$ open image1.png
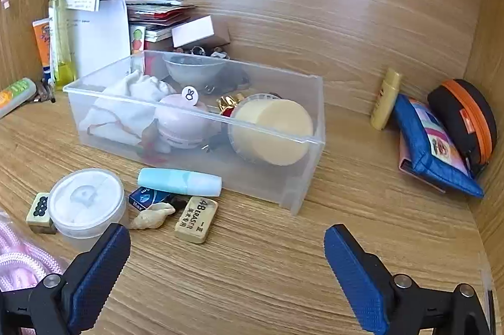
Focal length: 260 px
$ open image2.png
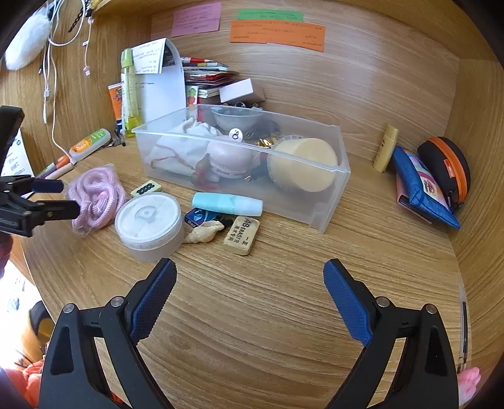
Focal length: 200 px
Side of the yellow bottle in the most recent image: right.
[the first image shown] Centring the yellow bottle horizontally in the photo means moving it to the right.
